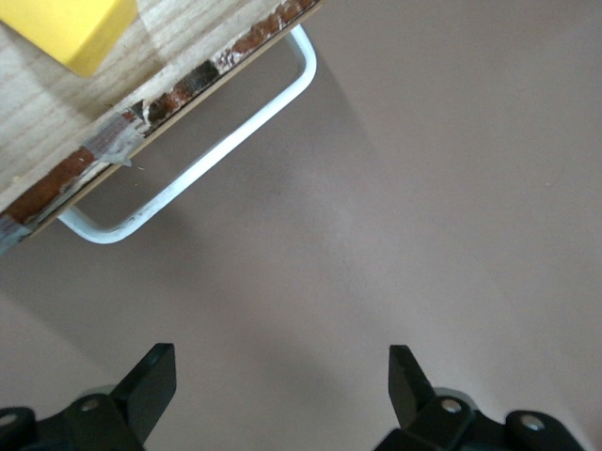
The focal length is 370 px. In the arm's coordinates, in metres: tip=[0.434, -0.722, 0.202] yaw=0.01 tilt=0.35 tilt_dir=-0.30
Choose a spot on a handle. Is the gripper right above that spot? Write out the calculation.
Handle: pixel (73, 218)
Spot straight below the gripper: (223, 256)
Offset right in the picture ≈ -0.093 m
Offset up in the picture ≈ 0.063 m
Picture right, in the arm's axes = (cos(yaw), sin(yaw)) = (cos(0.01), sin(0.01)) = (1.000, 0.010)
Picture up, in the arm's axes = (-sin(yaw), cos(yaw)) = (-0.010, 1.000)
Move = offset right × picture right + offset up × picture up = -0.093 × (1.000, 0.010) + 0.063 × (-0.010, 1.000) = (-0.094, 0.062) m
Goal = tip + move = (0.434, -0.722) + (-0.094, 0.062) = (0.340, -0.660) m
Distance to move = √((-0.094)² + 0.062²) = 0.113 m
Lined up (within 0.02 m)? 0.113 ≥ 0.02, so no
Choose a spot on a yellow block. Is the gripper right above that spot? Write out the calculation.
Yellow block: pixel (78, 32)
Spot straight below the gripper: (223, 256)
Offset right in the picture ≈ -0.074 m
Offset up in the picture ≈ 0.147 m
Picture right, in the arm's axes = (cos(yaw), sin(yaw)) = (cos(0.01), sin(0.01)) = (1.000, 0.010)
Picture up, in the arm's axes = (-sin(yaw), cos(yaw)) = (-0.010, 1.000)
Move = offset right × picture right + offset up × picture up = -0.074 × (1.000, 0.010) + 0.147 × (-0.010, 1.000) = (-0.075, 0.146) m
Goal = tip + move = (0.434, -0.722) + (-0.075, 0.146) = (0.359, -0.576) m
Distance to move = √((-0.075)² + 0.146²) = 0.164 m
Lined up (within 0.02 m)? 0.164 ≥ 0.02, so no
